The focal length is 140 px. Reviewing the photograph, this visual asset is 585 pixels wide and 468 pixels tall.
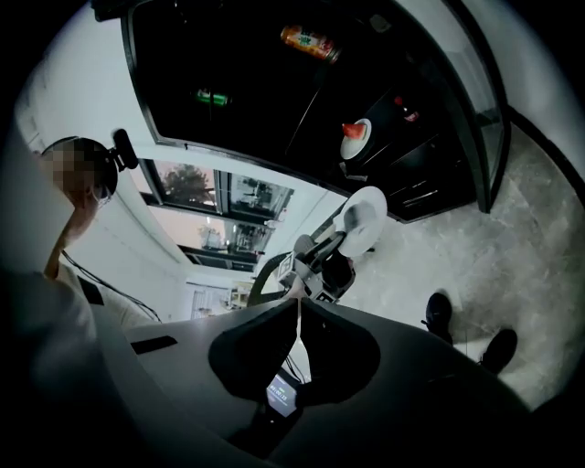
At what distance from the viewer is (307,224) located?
1216 millimetres

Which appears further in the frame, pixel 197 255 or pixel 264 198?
pixel 197 255

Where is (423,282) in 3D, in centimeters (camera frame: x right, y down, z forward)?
(53.6, 22.2, 46.1)

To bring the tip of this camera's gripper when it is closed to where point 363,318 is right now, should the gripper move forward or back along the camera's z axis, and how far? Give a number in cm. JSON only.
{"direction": "back", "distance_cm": 3.7}

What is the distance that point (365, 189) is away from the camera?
250 millimetres

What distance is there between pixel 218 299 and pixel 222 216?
347.9cm

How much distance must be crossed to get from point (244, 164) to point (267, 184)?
0.567 meters

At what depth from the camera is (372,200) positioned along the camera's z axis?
233 mm

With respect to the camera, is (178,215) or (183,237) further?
(183,237)

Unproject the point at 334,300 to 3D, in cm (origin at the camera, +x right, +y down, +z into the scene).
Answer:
(6.7, 13.4, 25.1)

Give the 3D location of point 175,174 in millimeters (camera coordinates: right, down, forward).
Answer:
(-1169, -544, 992)

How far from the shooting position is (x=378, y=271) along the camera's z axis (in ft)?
2.299

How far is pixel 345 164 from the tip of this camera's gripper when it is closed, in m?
0.429

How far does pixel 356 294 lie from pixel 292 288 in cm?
69.5

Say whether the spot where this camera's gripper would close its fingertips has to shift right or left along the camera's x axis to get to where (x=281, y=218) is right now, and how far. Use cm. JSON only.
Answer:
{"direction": "left", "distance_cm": 18.7}

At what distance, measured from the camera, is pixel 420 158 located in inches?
14.93

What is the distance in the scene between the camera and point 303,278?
0.898 feet

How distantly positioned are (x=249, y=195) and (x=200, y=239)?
58.41 inches

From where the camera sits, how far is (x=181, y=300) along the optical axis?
308.8 centimetres

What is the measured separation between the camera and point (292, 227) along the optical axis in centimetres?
129.4

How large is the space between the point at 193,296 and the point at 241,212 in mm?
3713

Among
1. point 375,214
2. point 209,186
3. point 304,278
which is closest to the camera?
point 375,214

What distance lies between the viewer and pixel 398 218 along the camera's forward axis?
53.8 centimetres

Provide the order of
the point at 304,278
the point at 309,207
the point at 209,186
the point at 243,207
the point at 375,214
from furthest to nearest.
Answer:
the point at 243,207 > the point at 209,186 > the point at 309,207 > the point at 304,278 > the point at 375,214

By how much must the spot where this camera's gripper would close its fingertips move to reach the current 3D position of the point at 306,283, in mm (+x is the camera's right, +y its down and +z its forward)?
(20, 51, 160)

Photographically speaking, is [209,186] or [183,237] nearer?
[209,186]

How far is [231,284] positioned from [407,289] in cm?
434.3
